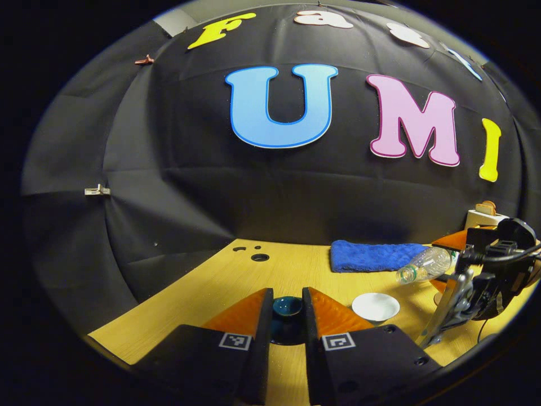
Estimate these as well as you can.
<question>Can you tell how far the wooden table at (289, 270) is from the camera?</question>
<answer>43.0 centimeters</answer>
<question>Quick one: depth of the surface at (383, 137)?</question>
<answer>39.3 centimeters</answer>
<question>Estimate depth: the folded blue towel.</question>
<answer>43.1 centimeters</answer>
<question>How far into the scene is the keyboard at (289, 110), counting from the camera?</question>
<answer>This image doesn't seem to have a keyboard in it.</answer>
